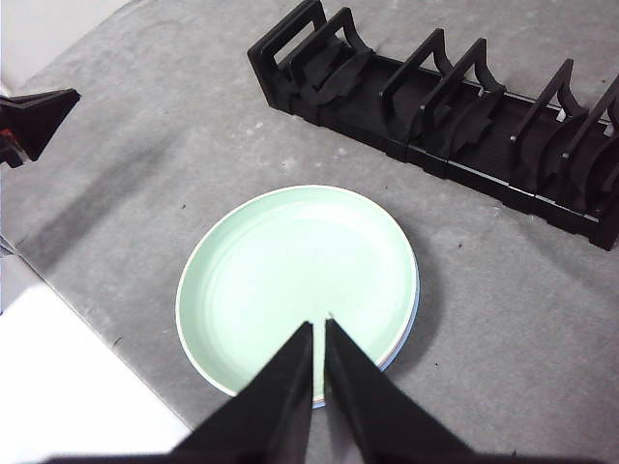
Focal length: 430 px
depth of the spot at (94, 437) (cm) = 37.2
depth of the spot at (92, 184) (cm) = 55.5
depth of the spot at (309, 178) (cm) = 46.8
